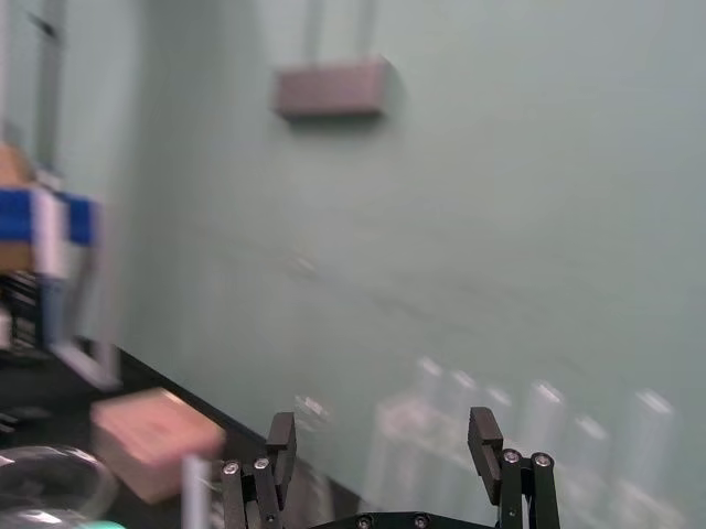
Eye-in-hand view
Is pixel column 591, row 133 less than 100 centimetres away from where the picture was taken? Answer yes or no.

Yes

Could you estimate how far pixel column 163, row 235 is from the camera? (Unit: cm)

122.0 centimetres

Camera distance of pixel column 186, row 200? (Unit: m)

1.145 metres

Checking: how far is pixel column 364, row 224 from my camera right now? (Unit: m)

0.801 metres

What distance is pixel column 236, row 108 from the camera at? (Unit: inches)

40.1 inches

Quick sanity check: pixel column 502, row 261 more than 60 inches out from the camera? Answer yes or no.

No

